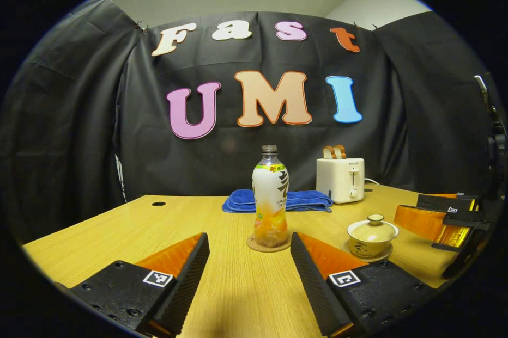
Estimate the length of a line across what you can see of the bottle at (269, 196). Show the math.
Actual size ≈ 5.2 cm
Opposite edges: (254, 196), (286, 196)
Size in the image = 286 - 254 = 32 px
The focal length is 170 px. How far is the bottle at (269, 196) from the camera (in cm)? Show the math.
Depth = focal length × actual size / size in the image = 170 × 5.2 / 32 = 27.6 cm
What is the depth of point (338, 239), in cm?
27.2
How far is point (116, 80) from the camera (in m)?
0.636
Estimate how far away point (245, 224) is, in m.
0.403
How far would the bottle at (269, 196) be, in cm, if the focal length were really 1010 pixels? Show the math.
Depth = focal length × actual size / size in the image = 1010 × 5.2 / 32 = 164.1 cm
